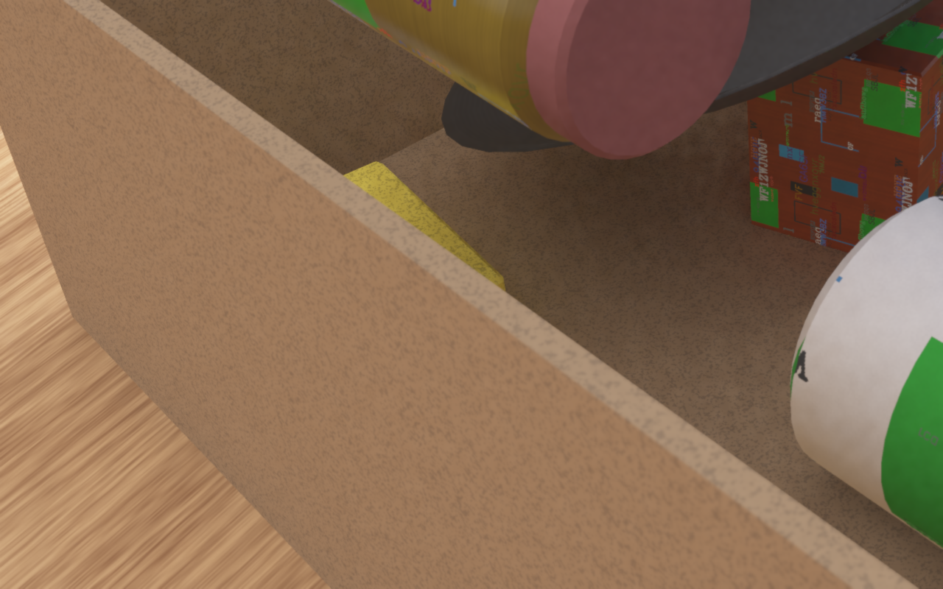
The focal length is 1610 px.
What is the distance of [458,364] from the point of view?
0.310 metres

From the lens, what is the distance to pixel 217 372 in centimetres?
46.0

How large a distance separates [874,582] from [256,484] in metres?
0.283

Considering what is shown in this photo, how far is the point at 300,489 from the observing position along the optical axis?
446 mm

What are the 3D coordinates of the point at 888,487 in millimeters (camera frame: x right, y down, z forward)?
(108, 50, 416)

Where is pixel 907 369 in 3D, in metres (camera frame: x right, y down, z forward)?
(0.109, 0.019, 0.403)

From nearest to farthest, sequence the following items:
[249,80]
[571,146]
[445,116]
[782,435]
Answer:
[782,435] → [445,116] → [249,80] → [571,146]

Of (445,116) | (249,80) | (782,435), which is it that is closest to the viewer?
(782,435)

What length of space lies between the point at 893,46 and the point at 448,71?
0.523 feet

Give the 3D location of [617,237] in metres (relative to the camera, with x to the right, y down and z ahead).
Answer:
(0.052, -0.021, 0.578)

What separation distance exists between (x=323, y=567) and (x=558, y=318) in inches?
5.11

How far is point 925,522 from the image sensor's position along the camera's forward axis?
41.2 cm

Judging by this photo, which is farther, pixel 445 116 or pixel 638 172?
pixel 638 172

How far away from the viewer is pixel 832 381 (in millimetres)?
419

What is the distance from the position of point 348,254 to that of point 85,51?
0.126 metres

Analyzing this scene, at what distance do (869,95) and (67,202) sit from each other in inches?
10.10

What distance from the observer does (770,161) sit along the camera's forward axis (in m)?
0.550

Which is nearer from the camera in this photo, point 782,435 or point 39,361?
point 782,435

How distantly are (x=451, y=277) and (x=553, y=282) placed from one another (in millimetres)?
266

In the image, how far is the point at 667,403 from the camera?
0.507m

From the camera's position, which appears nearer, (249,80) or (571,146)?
(249,80)

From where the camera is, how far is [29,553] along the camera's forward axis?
499 millimetres

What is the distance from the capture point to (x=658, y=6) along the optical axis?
0.394m
